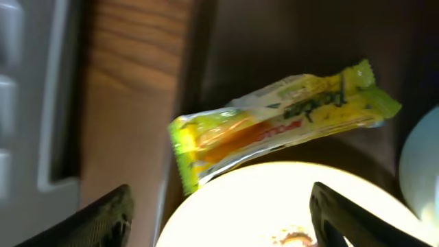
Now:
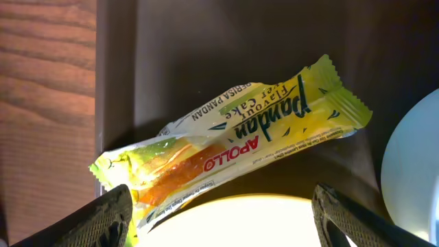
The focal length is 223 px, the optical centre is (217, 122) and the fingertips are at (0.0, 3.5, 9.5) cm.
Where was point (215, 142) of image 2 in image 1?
[267, 118]
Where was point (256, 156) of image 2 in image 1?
[299, 134]
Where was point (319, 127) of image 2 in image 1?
[354, 114]
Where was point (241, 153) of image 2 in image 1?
[287, 130]
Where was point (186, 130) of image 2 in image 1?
[249, 104]
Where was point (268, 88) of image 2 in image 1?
[317, 80]
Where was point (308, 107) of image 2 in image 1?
[345, 100]
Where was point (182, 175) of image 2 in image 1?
[238, 140]
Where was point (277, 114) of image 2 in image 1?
[320, 103]
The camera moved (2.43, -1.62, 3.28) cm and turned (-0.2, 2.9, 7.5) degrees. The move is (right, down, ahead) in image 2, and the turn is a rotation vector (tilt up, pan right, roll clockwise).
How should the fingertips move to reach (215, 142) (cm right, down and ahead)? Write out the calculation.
Same point in image 1: (267, 118)
Lens distortion: small
With the camera's turn undone = (267, 118) rotated by (0.2, -2.9, -7.5) degrees = (254, 112)
Parallax in x = 254 - 215 = 39 px
Pixels from centre = 254 - 217 = 37 px
Depth = (focal length · move right - pixels from centre · move ahead) / parallax = (223 · 2.43 - 37 · 3.28) / 39 = (541.89 - 121.36) / 39 = 420.53 / 39 = 10.8 cm
Right of the camera = (x - centre x) · depth / focal length = (215 - 217) · 10.8 / 223 = -0.1 cm
Down from the camera = (y - centre y) · depth / focal length = (142 - 122) · 10.8 / 223 = 1.0 cm
Offset = (right, down, depth) - fingertips = (-0.1, 1.0, 10.8) - (0.0, 3.5, 9.5) = (-0.1, -2.5, 1.3) cm
Would closing now pinch that exact spot? no
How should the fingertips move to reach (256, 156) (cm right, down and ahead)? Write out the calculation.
Same point in image 1: (299, 134)
Lens distortion: small
With the camera's turn undone = (299, 134) rotated by (0.2, -2.9, -7.5) degrees = (287, 123)
Parallax in y = 123 - 156 = -33 px
Pixels from centre = 123 - 122 = 1 px
Depth = (focal length · move down - pixels from centre · move ahead) / parallax = (223 · (-1.62) - 1 · 3.28) / (-33) = (-361.26 - 3.28) / (-33) = -364.54 / (-33) = 11.0 cm
Right of the camera = (x - centre x) · depth / focal length = (256 - 217) · 11.0 / 223 = 1.9 cm
Down from the camera = (y - centre y) · depth / focal length = (156 - 122) · 11.0 / 223 = 1.7 cm
Offset = (right, down, depth) - fingertips = (1.9, 1.7, 11.0) - (0.0, 3.5, 9.5) = (1.9, -1.8, 1.5) cm
Would closing now pinch that exact spot? no
